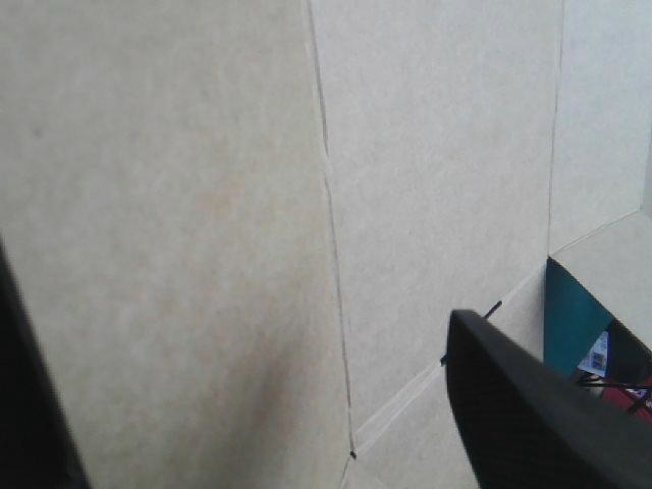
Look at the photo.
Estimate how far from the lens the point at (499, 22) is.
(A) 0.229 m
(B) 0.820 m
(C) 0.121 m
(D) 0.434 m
(A)
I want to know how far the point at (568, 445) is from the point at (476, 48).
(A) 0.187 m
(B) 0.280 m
(A)
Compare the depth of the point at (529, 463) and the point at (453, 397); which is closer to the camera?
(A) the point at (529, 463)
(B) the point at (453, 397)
(A)
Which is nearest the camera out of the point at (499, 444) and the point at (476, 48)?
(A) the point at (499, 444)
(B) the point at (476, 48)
(A)
